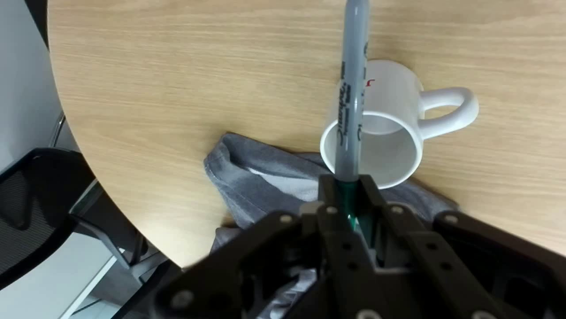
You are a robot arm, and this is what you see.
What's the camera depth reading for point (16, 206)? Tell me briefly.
Looking through the camera, point (16, 206) is about 1064 mm away.
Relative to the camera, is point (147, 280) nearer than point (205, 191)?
no
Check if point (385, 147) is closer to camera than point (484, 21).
no
